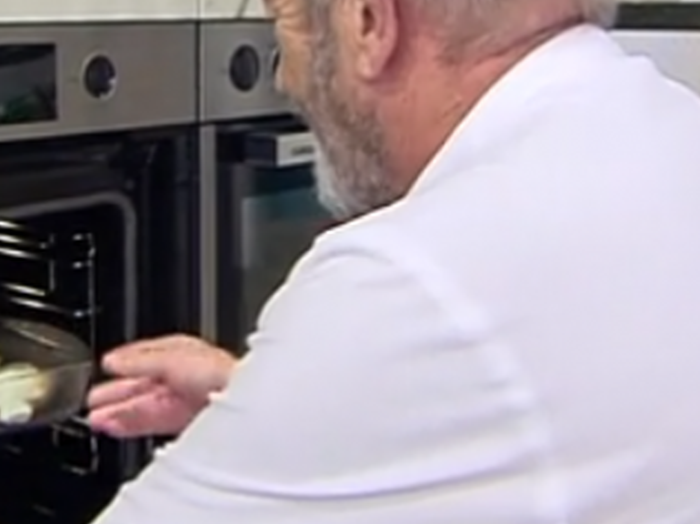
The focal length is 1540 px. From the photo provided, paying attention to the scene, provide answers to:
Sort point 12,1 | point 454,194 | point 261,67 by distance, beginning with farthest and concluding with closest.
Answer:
point 261,67 → point 12,1 → point 454,194

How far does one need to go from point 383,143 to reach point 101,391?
386 millimetres

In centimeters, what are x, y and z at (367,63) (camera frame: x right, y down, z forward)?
(1, -13, 99)

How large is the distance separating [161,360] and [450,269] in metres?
0.52

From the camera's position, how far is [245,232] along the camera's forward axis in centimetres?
147

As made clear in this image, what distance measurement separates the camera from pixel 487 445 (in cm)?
83

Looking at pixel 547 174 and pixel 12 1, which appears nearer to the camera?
pixel 547 174

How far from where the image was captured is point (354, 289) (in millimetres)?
848

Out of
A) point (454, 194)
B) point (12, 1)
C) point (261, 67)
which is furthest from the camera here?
point (261, 67)

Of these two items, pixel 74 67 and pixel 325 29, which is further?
pixel 74 67

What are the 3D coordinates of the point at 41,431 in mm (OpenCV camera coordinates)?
(-301, 166, 1485)

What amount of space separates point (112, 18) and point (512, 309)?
0.61 meters

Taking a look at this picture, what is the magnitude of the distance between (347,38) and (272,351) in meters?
0.24

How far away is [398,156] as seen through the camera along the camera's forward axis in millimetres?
1034

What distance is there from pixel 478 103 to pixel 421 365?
0.22m

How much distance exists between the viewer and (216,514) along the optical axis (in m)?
0.86

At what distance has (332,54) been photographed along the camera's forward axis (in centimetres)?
101

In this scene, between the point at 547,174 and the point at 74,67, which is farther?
the point at 74,67

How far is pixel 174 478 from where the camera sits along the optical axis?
34.7 inches

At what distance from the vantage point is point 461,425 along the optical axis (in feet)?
2.70

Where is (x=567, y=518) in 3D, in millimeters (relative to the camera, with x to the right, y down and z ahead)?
(114, 136, 834)

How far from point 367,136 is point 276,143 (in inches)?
17.5

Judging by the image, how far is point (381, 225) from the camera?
2.85ft
